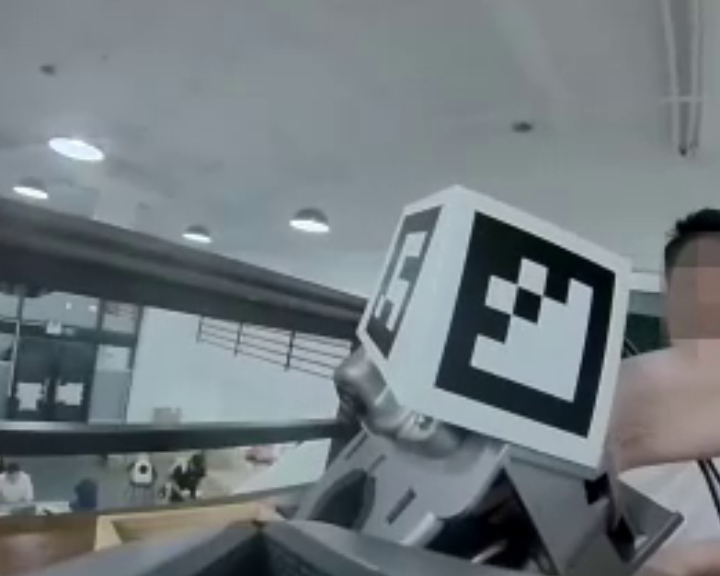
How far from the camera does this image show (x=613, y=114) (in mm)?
3680

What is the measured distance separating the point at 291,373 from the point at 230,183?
3.03 metres

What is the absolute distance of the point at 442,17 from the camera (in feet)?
9.51

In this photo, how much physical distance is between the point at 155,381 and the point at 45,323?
86.81 inches

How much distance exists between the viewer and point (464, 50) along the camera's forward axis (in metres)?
3.19

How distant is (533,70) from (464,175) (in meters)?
1.63

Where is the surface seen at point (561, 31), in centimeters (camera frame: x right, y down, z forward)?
(158.8, -192.9, 290.9)

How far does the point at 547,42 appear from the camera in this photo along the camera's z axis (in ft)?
9.97

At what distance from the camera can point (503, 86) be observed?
11.608 ft

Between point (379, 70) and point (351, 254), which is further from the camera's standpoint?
point (351, 254)

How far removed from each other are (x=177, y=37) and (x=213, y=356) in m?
5.14

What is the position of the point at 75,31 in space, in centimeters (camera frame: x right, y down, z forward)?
(-222.4, -222.9, 266.9)

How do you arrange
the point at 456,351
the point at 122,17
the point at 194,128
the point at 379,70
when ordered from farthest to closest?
the point at 194,128
the point at 379,70
the point at 122,17
the point at 456,351

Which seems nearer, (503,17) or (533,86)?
(503,17)

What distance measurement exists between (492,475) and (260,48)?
12.375ft

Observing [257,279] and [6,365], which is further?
[6,365]

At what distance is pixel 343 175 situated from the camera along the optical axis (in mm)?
4979

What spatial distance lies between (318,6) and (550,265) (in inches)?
134.47

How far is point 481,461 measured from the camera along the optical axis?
11.0cm

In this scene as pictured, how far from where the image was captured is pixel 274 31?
118.61 inches

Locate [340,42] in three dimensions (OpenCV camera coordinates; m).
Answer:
(-0.087, -1.977, 3.149)

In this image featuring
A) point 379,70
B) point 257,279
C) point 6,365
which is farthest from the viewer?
point 6,365

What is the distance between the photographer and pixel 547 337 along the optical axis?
113mm
